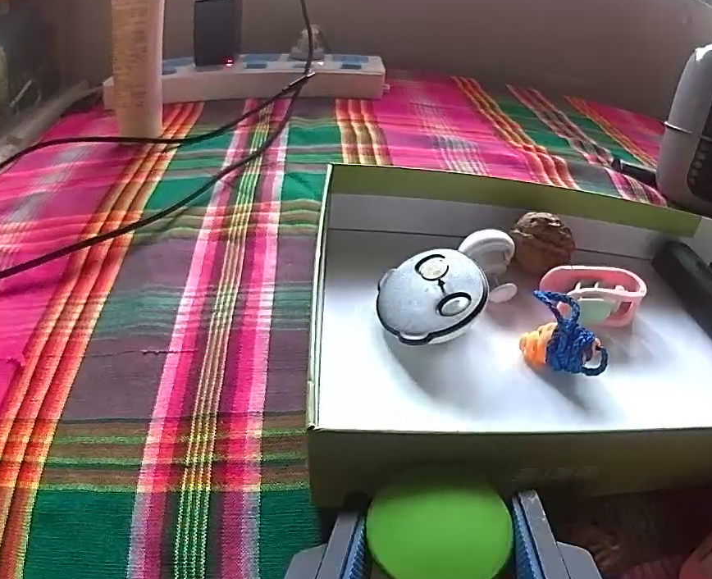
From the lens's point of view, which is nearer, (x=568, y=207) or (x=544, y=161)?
(x=568, y=207)

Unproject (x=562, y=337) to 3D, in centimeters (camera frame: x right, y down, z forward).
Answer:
(7.2, 1.6, 16.6)

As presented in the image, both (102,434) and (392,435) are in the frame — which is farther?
(102,434)

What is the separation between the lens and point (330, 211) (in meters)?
0.24

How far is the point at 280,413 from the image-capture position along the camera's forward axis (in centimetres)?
15.8

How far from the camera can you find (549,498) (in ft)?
0.43

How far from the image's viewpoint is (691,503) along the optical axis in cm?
13.2

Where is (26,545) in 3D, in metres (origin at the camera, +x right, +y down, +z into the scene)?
(-0.104, 0.069, 0.115)

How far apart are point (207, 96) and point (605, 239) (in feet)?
1.12

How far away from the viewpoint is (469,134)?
0.38 meters

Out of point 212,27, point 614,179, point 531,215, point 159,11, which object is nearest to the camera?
point 531,215

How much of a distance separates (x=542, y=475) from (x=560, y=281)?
105mm

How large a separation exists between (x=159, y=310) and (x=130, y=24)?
22.4cm

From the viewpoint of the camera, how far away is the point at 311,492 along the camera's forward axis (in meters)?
0.13

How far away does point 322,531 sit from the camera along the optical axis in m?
0.13

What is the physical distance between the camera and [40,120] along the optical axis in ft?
1.35

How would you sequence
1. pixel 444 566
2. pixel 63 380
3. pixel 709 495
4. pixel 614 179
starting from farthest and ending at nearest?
pixel 614 179 → pixel 63 380 → pixel 709 495 → pixel 444 566

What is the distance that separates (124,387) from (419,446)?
4.36 inches

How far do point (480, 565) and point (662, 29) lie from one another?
2.390 ft

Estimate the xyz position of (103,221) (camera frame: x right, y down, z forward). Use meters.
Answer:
(-0.135, -0.040, 0.246)

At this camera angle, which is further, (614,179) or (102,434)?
(614,179)

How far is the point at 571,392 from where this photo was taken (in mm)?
169

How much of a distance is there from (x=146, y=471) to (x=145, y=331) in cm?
6.2
